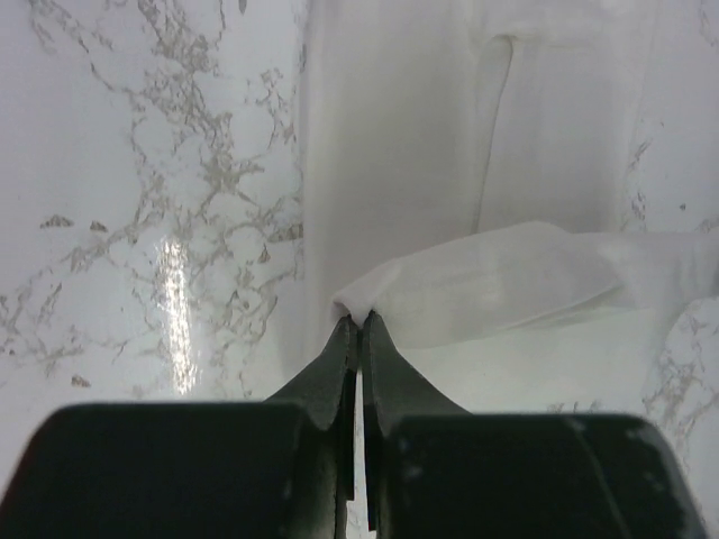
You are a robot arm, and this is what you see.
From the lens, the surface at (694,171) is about 320 millimetres away.
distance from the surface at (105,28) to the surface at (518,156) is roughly 252 millimetres
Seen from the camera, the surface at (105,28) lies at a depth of 232 millimetres.
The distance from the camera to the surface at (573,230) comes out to 305 millimetres.
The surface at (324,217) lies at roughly 269 millimetres from the camera.
